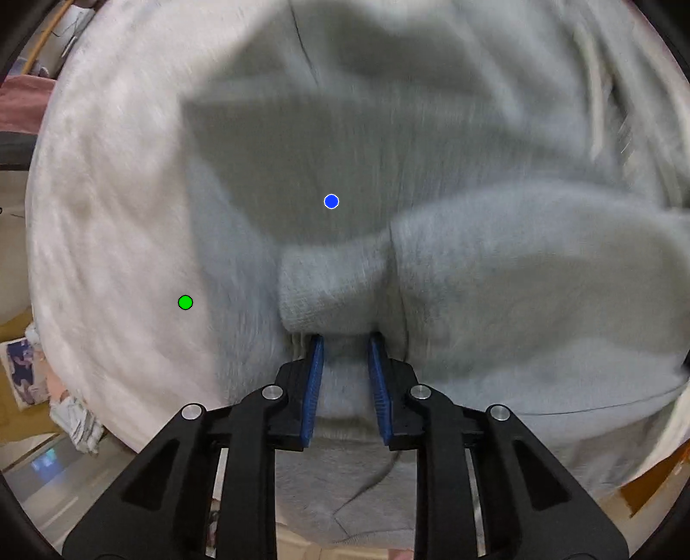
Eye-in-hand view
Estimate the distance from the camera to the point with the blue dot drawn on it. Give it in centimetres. 11 cm
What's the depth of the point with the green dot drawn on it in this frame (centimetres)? 13 cm
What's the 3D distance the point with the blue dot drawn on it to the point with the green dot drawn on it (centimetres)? 10 cm
